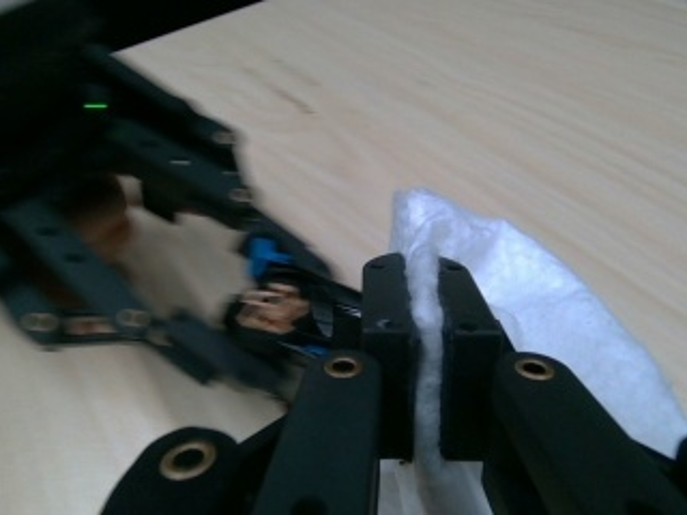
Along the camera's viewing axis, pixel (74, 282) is 131 millimeters out.
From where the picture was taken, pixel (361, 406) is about 61 millimeters away.
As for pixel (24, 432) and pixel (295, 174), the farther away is pixel (295, 174).
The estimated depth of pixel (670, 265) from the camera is 204 millimeters.
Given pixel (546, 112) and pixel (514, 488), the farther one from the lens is pixel (546, 112).
